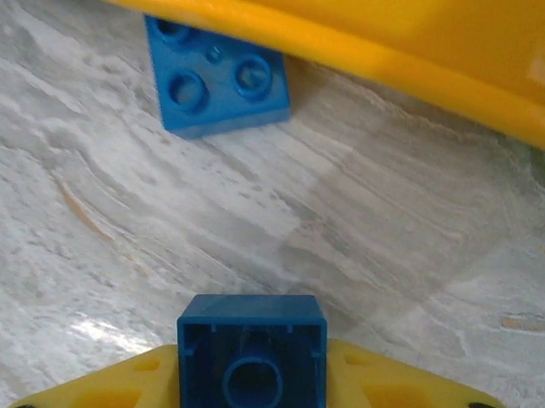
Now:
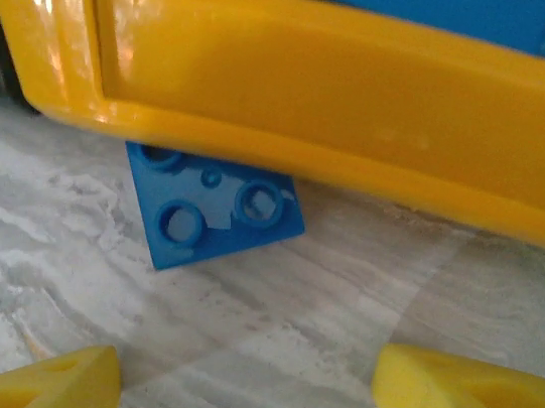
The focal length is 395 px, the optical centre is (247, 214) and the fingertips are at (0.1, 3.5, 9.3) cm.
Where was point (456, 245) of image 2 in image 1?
[432, 137]
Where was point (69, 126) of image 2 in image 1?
[99, 2]
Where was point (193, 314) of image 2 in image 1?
[197, 180]
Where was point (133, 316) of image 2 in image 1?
[148, 179]
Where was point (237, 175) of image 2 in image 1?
[235, 52]
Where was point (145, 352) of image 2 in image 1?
[157, 208]
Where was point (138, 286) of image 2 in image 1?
[153, 154]
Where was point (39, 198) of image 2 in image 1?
[75, 75]
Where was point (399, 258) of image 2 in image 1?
[378, 145]
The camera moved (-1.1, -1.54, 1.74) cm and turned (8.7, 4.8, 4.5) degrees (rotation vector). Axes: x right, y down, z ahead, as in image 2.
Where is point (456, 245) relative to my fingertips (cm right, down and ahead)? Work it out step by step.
Match in image 1: (432, 137)
Lens distortion: small
With the camera's turn undone = (432, 137) rotated by (-8.7, -4.8, -4.5) degrees = (386, 187)
Disparity in x = 386 − 456 = -70 px
Pixels from centre = 386 − 247 = 139 px
Depth = (focal length × move right − pixels from centre × move ahead) ÷ disparity = (395 × (-1.1) − 139 × 1.74) ÷ (-70) = (-434.5 − 241.86) ÷ (-70) = -676.36 ÷ (-70) = 9.7 cm
Right of the camera = (x − centre x) × depth ÷ focal length = (456 − 247) × 9.7 ÷ 395 = 5.1 cm
Down from the camera = (y − centre y) × depth ÷ focal length = (245 − 214) × 9.7 ÷ 395 = 0.8 cm
Offset = (right, down, depth) − fingertips = (5.1, 0.8, 9.7) − (0.1, 3.5, 9.3) = (5.0, -2.7, 0.4) cm
Between the fingers? no
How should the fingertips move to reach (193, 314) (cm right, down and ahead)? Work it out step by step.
Match in image 1: (197, 180)
Lens distortion: small
With the camera's turn undone = (197, 180) rotated by (-8.7, -4.8, -4.5) degrees = (163, 245)
Disparity in y = 245 − 314 = -69 px
Pixels from centre = 245 − 214 = 31 px
Depth = (focal length × move down − pixels from centre × move ahead) ÷ disparity = (395 × (-1.54) − 31 × 1.74) ÷ (-69) = (-608.3 − 53.94) ÷ (-69) = -662.24 ÷ (-69) = 9.6 cm
Right of the camera = (x − centre x) × depth ÷ focal length = (193 − 247) × 9.6 ÷ 395 = -1.3 cm
Down from the camera = (y − centre y) × depth ÷ focal length = (314 − 214) × 9.6 ÷ 395 = 2.4 cm
Offset = (right, down, depth) − fingertips = (-1.3, 2.4, 9.6) − (0.1, 3.5, 9.3) = (-1.4, -1.1, 0.3) cm
Between the fingers? maybe
